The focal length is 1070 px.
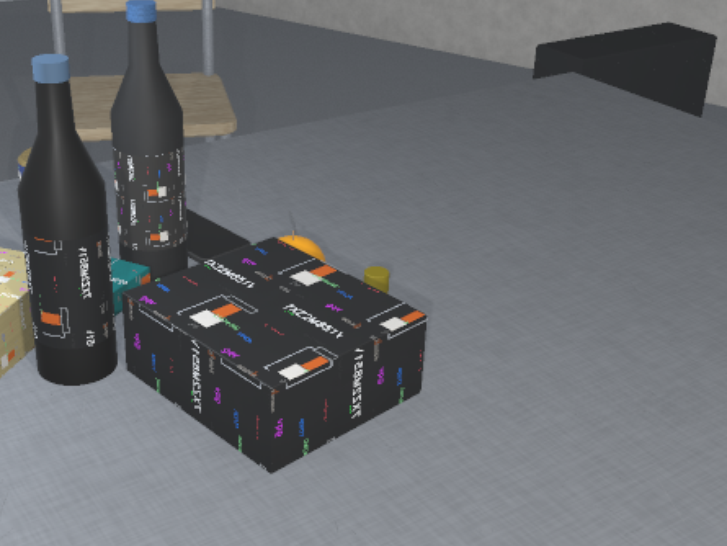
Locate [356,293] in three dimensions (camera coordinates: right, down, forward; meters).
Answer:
(-0.006, 0.019, 0.995)

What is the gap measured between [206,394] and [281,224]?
1.435ft

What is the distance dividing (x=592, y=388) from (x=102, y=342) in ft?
1.524

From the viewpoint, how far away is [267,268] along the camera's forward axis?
3.383 feet

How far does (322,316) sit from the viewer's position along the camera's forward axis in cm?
95.4

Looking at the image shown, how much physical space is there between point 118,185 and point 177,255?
0.102m

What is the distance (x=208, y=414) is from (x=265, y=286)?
13.7 cm

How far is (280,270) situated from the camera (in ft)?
3.377

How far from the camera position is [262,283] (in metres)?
1.004

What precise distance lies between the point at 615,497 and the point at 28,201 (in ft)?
1.810

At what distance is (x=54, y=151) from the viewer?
90.1cm

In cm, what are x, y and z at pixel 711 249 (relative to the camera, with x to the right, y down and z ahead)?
(42.2, -2.9, 131.6)

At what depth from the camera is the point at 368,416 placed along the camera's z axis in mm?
958

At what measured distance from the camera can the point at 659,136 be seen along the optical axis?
1.674m

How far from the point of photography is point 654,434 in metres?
0.966

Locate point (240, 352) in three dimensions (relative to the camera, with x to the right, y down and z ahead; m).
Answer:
(-0.103, 0.066, 0.894)

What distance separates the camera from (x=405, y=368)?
0.974m
